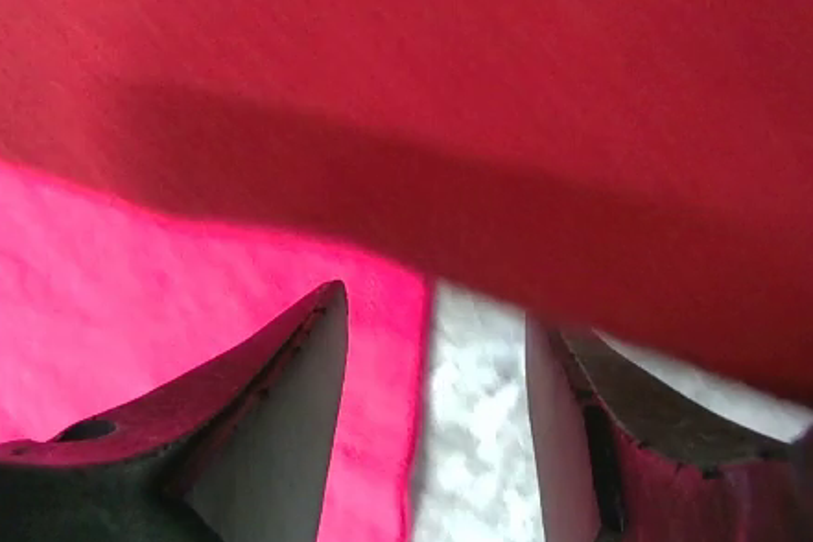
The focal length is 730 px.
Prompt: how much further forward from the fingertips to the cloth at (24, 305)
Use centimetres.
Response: 3.8 centimetres.

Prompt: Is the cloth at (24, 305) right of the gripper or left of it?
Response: Left.

